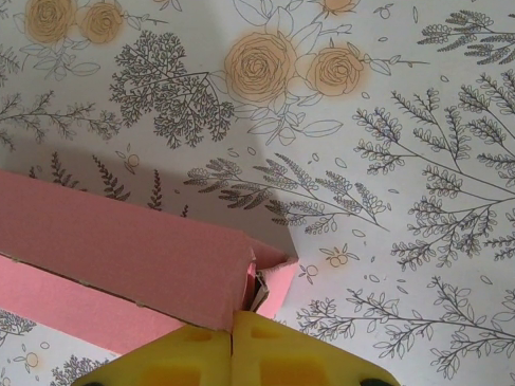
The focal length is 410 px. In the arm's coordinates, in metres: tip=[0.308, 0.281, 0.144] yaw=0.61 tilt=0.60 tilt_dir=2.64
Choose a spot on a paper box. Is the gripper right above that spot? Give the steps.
Paper box: at (111, 273)
Spot straight below the gripper: (300, 266)
Offset right in the image ≈ -0.037 m
Offset up in the image ≈ 0.011 m
Image right, in the arm's axes = (cos(yaw), sin(yaw)) = (cos(0.61), sin(0.61)) = (0.820, 0.573)
Image up, in the arm's axes = (-sin(yaw), cos(yaw)) = (-0.573, 0.820)
Move = offset right * image right + offset up * image up = -0.037 * (0.820, 0.573) + 0.011 * (-0.573, 0.820) = (-0.037, -0.012) m
Target = tip + move = (0.308, 0.281) + (-0.037, -0.012) = (0.271, 0.269) m
Distance to move = sqrt((-0.037)^2 + (-0.012)^2) = 0.039 m
Lined up (within 0.02 m)? 0.039 >= 0.02, so no
